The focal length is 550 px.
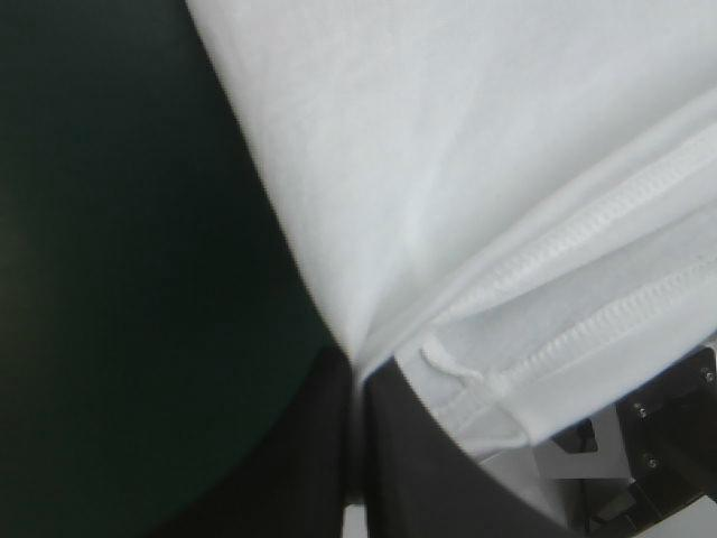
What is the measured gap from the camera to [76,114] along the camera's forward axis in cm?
16.2

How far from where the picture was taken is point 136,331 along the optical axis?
7.17 inches

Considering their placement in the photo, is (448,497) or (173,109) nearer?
(448,497)

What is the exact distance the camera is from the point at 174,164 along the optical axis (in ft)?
0.56

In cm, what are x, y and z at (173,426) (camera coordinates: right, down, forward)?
(-6.3, 6.4, 19.4)

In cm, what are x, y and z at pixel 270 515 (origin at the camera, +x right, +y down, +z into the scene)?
(-0.9, 3.0, 6.2)

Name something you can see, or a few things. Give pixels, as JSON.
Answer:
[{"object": "hem", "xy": [583, 224]}]

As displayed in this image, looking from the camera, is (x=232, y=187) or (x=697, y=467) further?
(x=697, y=467)

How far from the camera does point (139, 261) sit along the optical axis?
0.18 meters

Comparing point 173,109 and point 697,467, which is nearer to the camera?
point 173,109

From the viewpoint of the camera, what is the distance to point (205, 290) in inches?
7.29

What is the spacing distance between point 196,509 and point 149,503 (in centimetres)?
15.9

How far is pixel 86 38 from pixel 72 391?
0.11 m

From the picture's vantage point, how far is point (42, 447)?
0.601ft

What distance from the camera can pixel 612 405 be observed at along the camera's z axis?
331mm

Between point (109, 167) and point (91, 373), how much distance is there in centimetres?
6.8

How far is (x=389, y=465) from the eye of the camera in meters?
0.07

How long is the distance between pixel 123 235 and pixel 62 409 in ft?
0.20
